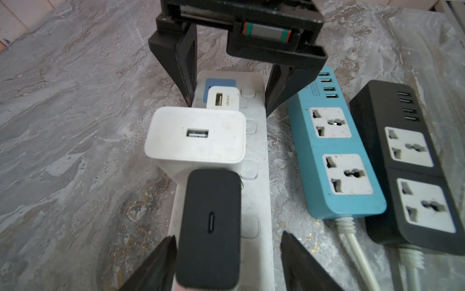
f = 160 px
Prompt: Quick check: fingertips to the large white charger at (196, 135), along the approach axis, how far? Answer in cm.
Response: 1.8 cm.

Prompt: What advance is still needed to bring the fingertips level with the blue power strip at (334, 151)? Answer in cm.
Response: 6.8 cm.

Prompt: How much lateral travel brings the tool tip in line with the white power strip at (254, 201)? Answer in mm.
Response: Right: 20 mm.

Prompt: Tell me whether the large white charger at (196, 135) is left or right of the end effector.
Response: Left.

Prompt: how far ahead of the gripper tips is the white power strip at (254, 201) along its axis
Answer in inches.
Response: 1.3 in.

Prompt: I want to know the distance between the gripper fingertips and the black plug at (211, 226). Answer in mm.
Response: 31 mm.

